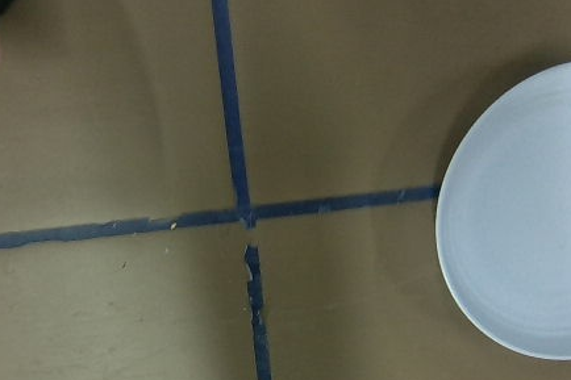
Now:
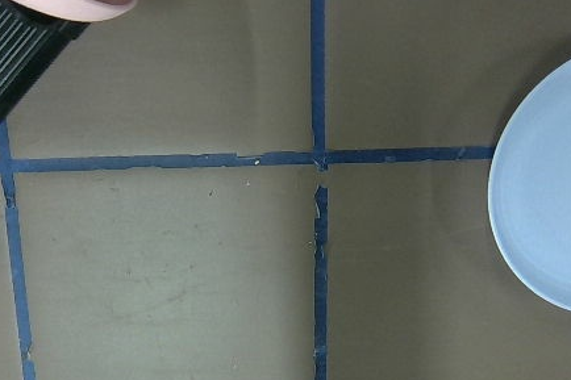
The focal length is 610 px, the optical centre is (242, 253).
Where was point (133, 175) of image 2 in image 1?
[29, 254]
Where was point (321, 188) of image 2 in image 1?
[250, 248]
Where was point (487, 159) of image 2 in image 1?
[431, 200]
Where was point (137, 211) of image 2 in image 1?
[39, 294]
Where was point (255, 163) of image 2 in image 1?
[172, 227]
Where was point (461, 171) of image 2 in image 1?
[404, 216]
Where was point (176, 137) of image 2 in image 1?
[76, 205]
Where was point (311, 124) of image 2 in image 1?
[231, 177]
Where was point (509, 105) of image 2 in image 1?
[450, 138]
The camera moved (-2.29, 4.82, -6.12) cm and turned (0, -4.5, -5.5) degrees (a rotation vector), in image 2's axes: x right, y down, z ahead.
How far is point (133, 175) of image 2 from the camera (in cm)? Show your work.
In image 1: (29, 254)
Lens distortion: small
With the camera's turn undone = (29, 254) rotated by (0, 4.5, 5.5) degrees = (82, 236)
Shift in y = 236 - 175 = 61 px
Pixels from centre = 236 - 253 = -17 px
Depth = (focal length · move down - pixels from centre · move ahead) / shift = (610 · 4.82 - (-17) · (-6.12)) / 61 = (2940.2 - 104.04) / 61 = 2836.16 / 61 = 46.5 cm
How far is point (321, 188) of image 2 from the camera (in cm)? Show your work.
In image 1: (250, 248)
Lens distortion: small
With the camera's turn undone = (250, 248) rotated by (0, 4.5, 5.5) degrees = (298, 251)
Shift in y = 251 - 188 = 63 px
Pixels from centre = 251 - 253 = -2 px
Depth = (focal length · move down - pixels from centre · move ahead) / shift = (610 · 4.82 - (-2) · (-6.12)) / 63 = (2940.2 - 12.24) / 63 = 2927.96 / 63 = 46.5 cm
